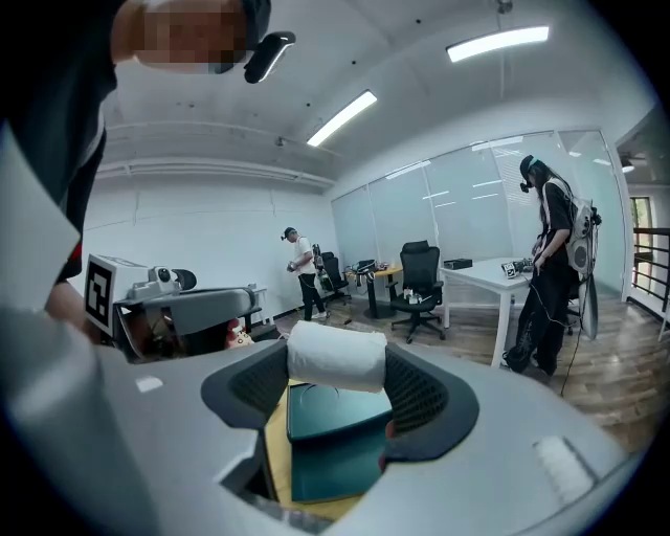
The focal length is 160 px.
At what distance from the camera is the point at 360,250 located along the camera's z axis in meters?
3.276

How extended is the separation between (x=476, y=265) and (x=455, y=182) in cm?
125.2

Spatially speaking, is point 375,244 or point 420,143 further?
point 375,244

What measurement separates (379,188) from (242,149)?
2.704 metres

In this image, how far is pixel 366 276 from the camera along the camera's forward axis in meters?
2.040

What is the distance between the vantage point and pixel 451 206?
1.902 metres

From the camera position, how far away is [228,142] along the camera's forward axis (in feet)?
6.699

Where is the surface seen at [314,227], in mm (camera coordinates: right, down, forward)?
(-511, -843, 3498)

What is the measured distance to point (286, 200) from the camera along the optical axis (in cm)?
310.1

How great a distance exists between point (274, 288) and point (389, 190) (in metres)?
2.766

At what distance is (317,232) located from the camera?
3.544 metres

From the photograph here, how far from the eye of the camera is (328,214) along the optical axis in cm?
375.6

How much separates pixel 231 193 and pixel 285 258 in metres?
1.590

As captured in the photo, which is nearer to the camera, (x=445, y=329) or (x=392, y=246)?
(x=445, y=329)

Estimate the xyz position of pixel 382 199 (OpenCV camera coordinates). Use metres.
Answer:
(0.823, -1.185, 2.675)

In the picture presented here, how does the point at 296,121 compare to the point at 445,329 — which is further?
the point at 296,121

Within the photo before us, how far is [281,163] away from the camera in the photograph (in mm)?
2851
